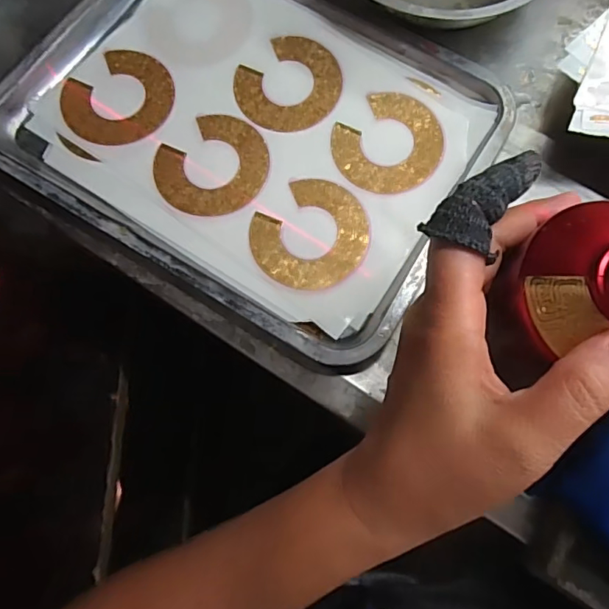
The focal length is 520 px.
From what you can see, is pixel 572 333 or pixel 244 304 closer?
pixel 572 333

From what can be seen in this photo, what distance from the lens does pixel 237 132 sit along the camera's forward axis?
0.406 m

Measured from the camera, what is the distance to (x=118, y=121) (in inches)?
16.47

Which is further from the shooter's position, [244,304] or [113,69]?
[113,69]

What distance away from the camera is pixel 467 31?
1.331 feet

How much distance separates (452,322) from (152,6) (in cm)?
40.1

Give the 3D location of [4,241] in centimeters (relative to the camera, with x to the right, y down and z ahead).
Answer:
(-21.5, -4.8, 41.6)

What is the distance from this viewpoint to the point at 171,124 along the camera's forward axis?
1.366 feet

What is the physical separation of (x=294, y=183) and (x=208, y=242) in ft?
0.253

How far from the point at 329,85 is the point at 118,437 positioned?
14.62 inches

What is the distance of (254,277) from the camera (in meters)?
0.370

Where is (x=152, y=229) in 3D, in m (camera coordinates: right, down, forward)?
(-0.104, -0.054, 0.383)

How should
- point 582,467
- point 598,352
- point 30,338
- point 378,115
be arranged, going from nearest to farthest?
point 598,352
point 582,467
point 378,115
point 30,338

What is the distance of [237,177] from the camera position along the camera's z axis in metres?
0.401

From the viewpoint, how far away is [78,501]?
0.502 meters

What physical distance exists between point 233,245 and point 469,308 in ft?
0.737

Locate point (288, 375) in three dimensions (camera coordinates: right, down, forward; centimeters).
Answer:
(-0.9, 4.6, 35.8)

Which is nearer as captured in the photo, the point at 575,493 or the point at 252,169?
the point at 575,493

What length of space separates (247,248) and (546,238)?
227 mm

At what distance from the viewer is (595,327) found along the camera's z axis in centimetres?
17.9

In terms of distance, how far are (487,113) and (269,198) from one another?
0.586 ft

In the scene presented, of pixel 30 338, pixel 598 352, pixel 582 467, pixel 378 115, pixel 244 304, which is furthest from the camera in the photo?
pixel 30 338

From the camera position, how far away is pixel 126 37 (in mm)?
436
